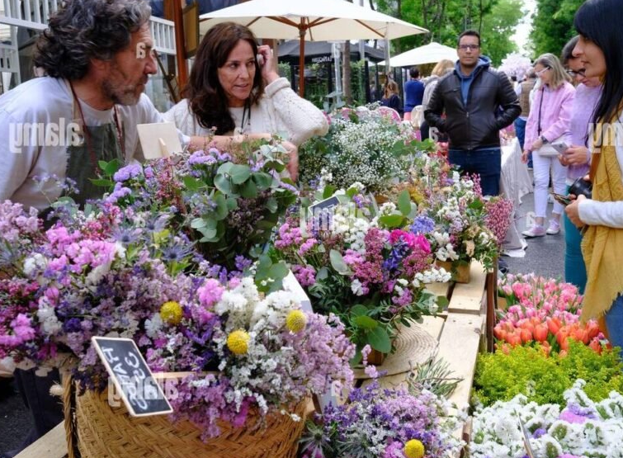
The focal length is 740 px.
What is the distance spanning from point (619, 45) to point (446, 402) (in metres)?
1.34

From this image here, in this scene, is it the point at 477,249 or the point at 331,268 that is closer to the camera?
the point at 331,268

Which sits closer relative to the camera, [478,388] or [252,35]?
[478,388]

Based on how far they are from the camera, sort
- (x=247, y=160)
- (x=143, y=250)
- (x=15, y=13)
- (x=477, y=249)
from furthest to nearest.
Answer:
(x=15, y=13)
(x=477, y=249)
(x=247, y=160)
(x=143, y=250)

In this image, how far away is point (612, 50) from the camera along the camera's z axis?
2.48 meters

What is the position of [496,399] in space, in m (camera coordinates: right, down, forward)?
(0.69, 0.64, 2.74)

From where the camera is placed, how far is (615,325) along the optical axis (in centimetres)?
263

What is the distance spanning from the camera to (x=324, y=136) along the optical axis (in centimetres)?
445

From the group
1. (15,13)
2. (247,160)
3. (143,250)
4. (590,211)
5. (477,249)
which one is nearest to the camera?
(143,250)

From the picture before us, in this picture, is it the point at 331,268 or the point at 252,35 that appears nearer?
the point at 331,268

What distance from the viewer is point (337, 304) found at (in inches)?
89.4

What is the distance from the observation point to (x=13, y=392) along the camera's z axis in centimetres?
475

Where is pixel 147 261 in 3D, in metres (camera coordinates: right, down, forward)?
(-0.30, 0.06, 1.37)

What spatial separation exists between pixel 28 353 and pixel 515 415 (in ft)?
5.24

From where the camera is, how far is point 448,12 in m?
32.8

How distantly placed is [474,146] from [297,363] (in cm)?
626

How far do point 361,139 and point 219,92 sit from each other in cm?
84

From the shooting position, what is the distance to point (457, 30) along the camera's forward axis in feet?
125

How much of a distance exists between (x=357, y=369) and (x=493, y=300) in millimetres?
1843

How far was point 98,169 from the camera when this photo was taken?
2401mm

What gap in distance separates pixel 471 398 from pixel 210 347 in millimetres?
1522

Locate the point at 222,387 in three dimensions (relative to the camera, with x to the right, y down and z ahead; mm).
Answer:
(-162, 289, 1349)

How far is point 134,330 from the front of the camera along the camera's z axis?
1.36 metres
